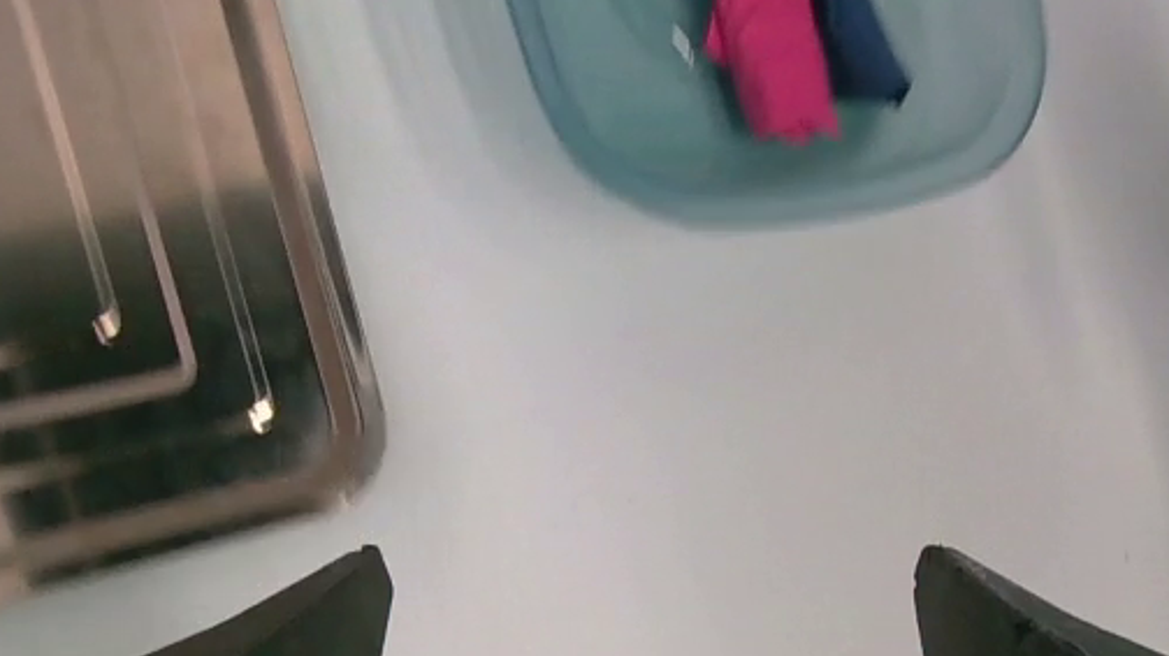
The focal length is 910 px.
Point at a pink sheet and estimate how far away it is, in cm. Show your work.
Location: (761, 33)
Opposite edges: (711, 31), (813, 7)
Span in the image = √((813 - 711)² + (31 - 7)²) = 105 px
Actual span ≈ 5.0 cm
Distance = focal length · actual span / span in the image = 910 · 5.0 / 105 = 43.3 cm
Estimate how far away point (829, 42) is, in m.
0.438
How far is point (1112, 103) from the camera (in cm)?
53.7
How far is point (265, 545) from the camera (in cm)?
35.8
